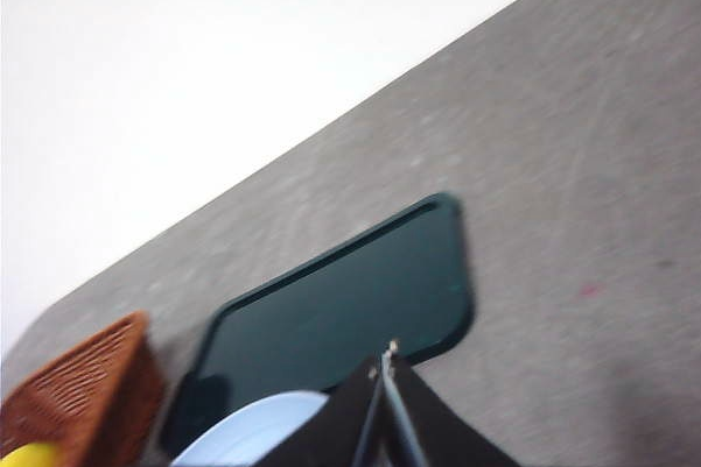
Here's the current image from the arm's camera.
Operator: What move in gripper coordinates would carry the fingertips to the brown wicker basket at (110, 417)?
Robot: Left by 20.0 cm; down by 17.2 cm; forward by 21.7 cm
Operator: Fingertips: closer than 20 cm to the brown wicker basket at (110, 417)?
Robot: Nope
